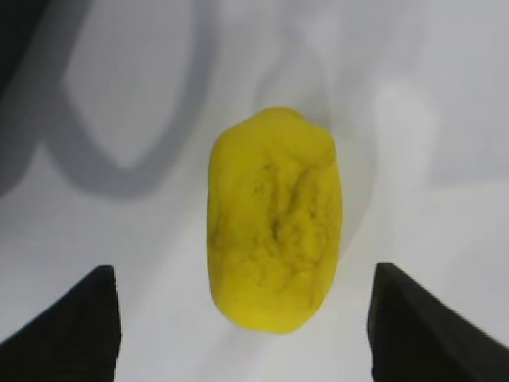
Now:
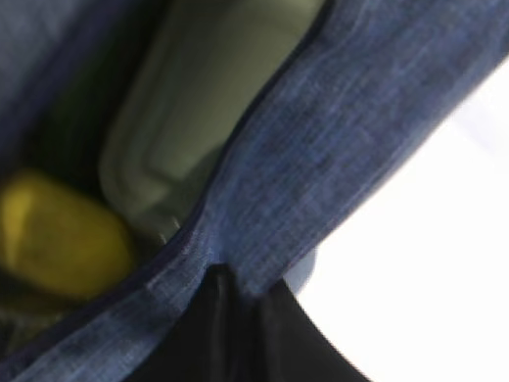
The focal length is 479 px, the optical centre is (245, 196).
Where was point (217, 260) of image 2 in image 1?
moved
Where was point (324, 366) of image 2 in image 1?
on the gripper
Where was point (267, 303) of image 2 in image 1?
on the gripper
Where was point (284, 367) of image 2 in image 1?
on the gripper
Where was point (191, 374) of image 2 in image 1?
on the gripper
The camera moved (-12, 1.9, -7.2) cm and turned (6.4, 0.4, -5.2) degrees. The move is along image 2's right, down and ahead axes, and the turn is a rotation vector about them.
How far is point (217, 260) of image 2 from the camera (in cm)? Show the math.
In image 1: it moved, so can't triangulate
Estimated depth ≈ 11.7 cm
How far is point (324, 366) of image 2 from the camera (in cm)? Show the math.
In image 1: it moves with the camera, so can't triangulate
Estimated depth ≈ 7.5 cm
